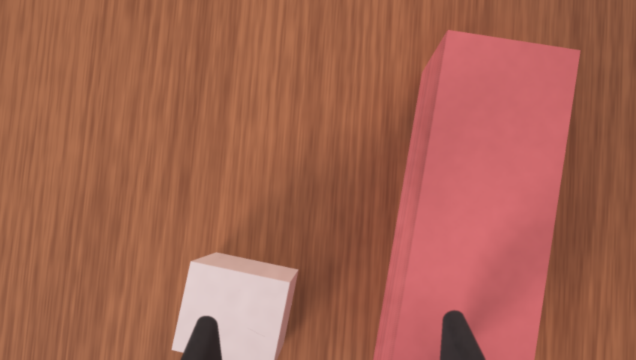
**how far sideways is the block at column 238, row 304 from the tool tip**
3.0 centimeters left

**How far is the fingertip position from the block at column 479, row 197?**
~6.0 centimeters

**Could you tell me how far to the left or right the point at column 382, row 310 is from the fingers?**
2.1 centimeters right

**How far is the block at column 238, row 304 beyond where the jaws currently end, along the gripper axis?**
~2.1 centimeters

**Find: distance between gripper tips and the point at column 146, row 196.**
~10.0 centimeters

